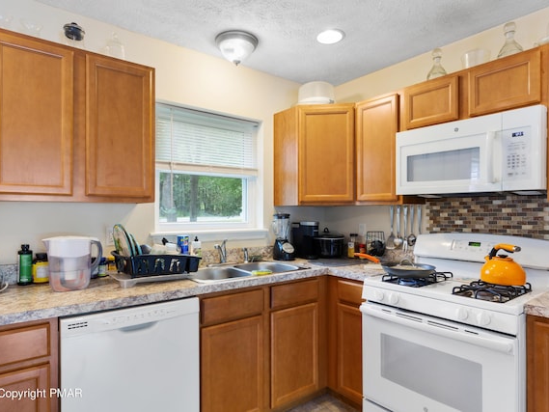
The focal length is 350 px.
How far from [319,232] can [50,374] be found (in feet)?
7.73

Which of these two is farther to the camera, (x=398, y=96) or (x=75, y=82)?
(x=398, y=96)

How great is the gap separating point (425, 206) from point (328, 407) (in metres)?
1.54

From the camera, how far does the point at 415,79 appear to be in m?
2.69

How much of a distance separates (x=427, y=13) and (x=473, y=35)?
506 millimetres

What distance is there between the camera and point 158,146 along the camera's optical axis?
2429 mm

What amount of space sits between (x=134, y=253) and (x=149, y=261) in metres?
0.10

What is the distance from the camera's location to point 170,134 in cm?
249

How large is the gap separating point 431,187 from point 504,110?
0.54 meters

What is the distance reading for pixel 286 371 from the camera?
2.19 metres

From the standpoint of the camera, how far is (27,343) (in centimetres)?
134

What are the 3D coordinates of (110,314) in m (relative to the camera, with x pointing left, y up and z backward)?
(0.72, -0.47, -1.51)

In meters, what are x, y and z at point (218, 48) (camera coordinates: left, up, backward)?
(0.40, 1.13, -2.51)

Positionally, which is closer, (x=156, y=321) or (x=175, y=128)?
(x=156, y=321)

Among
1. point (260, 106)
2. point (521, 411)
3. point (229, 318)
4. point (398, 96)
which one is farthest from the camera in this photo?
point (260, 106)

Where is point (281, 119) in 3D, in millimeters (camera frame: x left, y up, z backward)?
(-55, 722, -2910)

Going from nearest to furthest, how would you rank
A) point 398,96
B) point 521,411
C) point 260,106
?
1. point 521,411
2. point 398,96
3. point 260,106

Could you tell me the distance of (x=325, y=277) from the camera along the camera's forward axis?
2.42m

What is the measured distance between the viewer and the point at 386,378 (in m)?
1.94

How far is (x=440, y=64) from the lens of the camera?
2.48m

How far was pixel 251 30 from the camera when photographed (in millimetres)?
2259

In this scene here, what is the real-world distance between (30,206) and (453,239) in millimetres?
2528

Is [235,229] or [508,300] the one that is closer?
[508,300]
